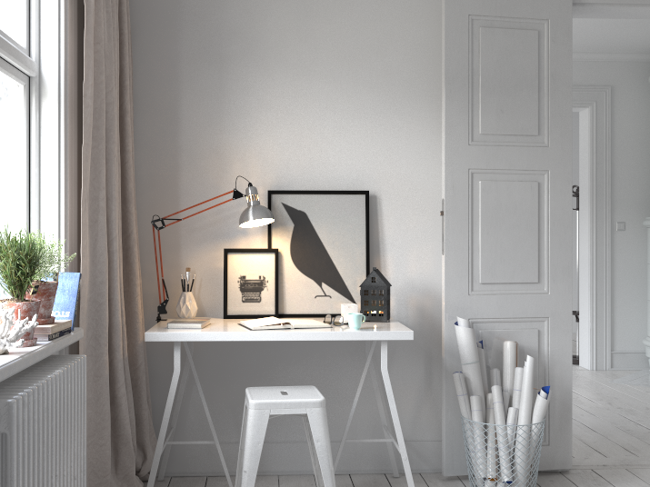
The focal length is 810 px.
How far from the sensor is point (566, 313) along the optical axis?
3989 mm

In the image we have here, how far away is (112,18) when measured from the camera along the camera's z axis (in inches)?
133

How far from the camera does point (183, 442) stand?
3.57m

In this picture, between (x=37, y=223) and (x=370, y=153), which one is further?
(x=370, y=153)

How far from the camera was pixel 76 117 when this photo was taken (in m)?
3.16

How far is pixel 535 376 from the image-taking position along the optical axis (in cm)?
395

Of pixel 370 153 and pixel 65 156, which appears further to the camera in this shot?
pixel 370 153

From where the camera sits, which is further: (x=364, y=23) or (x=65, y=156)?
(x=364, y=23)

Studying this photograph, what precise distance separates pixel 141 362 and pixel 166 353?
30 cm

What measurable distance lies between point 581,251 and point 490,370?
386cm

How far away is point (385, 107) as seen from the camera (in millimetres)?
3980

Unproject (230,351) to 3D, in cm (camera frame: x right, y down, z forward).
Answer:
(-46, 53, 393)

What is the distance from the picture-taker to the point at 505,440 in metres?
3.51

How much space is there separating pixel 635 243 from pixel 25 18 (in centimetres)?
582

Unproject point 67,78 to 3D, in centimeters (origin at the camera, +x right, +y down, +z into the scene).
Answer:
(-97, -62, 302)

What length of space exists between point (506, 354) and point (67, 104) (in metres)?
2.26

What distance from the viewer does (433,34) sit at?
157 inches

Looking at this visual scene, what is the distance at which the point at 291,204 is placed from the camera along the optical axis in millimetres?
3900

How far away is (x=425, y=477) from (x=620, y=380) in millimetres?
3353

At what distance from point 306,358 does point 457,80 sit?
5.01 ft

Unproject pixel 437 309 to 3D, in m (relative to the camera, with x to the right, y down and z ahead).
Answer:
(0.56, 0.33, 4.00)
